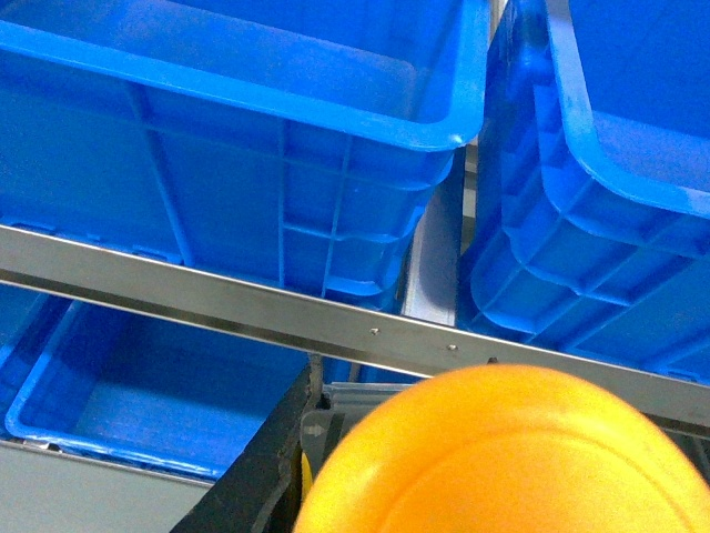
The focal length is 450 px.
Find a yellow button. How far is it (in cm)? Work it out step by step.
Location: (500, 455)
Edges: (335, 448), (678, 448)
Size in the image = 678 - 335 = 343 px
True size ≈ 4.8 cm
Distance = focal length * true size / size in the image = 450 * 4.8 / 343 = 6.3 cm
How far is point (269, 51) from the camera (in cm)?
44.9
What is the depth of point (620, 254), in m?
0.21
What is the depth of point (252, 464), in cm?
7.1
